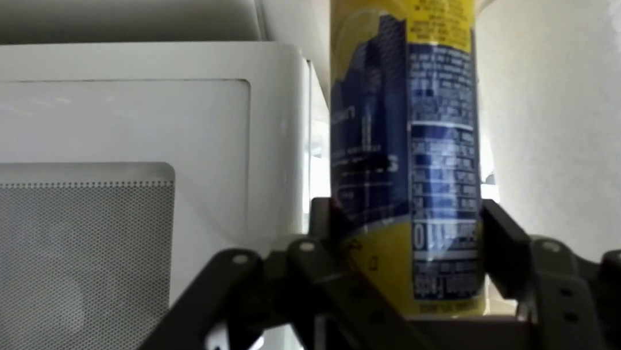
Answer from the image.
Q1. Does the can at x=402, y=133 lie farther from the camera than the paper-towel roll at x=562, y=111? (yes/no)
A1. No.

Q2. Checking: how far is pixel x=196, y=107 from my camera right now? Tell me briefly.
A2. The camera sees pixel x=196, y=107 at a depth of 20.2 cm.

Q3. Please report the distance between the lens and pixel x=10, y=201. Tell me briefly.
A3. The camera sees pixel x=10, y=201 at a depth of 21.3 cm.

Q4. Please tell me the depth of pixel x=84, y=117 as seen from the camera. Tell me briefly.
A4. The depth at pixel x=84, y=117 is 20.5 cm.

Q5. Which object, pixel x=81, y=2 or pixel x=242, y=267, has more distance to the camera? Answer in a sentence.
A5. Of pixel x=81, y=2 and pixel x=242, y=267, the more remote from the camera is pixel x=81, y=2.

Q6. Report the point-to-point distance between the can at x=402, y=133 and the paper-towel roll at x=562, y=111. Answer in a sentence.
A6. Measured point to point, the can at x=402, y=133 and the paper-towel roll at x=562, y=111 are 7.6 cm apart.

